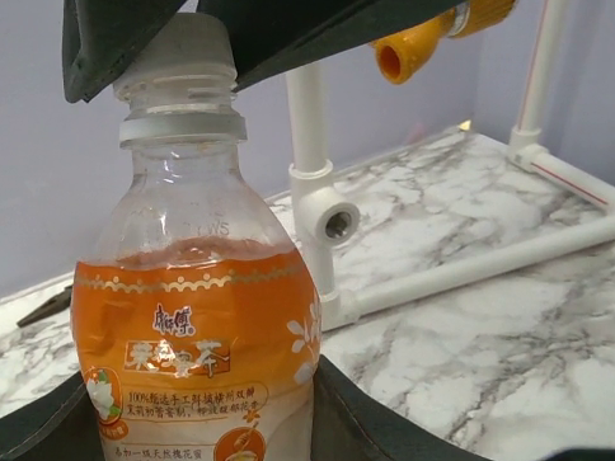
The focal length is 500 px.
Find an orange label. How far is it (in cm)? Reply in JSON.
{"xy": [198, 357], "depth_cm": 10.2}
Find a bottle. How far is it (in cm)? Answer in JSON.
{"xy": [196, 315], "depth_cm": 10.2}
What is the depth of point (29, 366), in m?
0.52
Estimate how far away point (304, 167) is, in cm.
37.3
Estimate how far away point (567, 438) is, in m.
0.38
